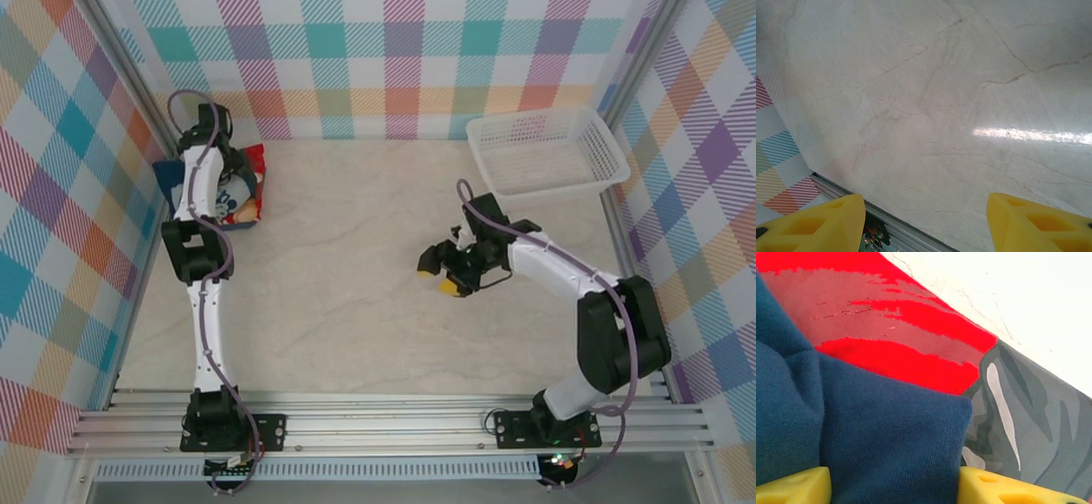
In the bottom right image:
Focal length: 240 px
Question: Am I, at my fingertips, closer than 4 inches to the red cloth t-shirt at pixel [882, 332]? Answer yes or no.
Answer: Yes

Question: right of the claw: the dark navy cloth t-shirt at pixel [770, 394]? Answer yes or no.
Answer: No

